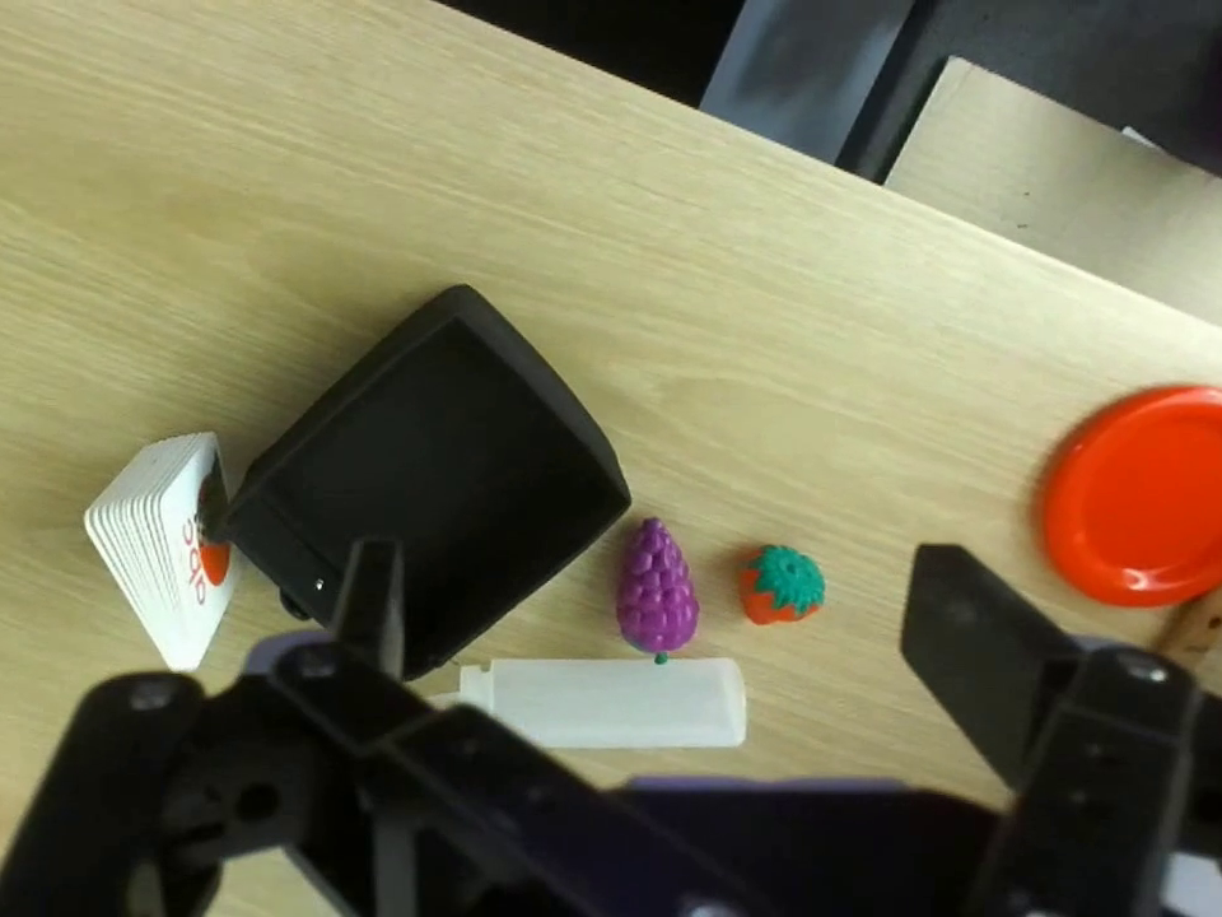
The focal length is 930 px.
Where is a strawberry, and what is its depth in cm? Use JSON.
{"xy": [783, 583], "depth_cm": 51.4}
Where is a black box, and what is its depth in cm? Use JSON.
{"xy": [448, 471], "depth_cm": 52.4}
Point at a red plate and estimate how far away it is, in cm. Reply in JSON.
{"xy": [1166, 497], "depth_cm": 53.9}
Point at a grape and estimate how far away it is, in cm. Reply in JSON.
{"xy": [656, 592], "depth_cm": 51.8}
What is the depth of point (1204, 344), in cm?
50.8
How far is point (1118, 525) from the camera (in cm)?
54.4
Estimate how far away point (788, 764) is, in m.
0.603
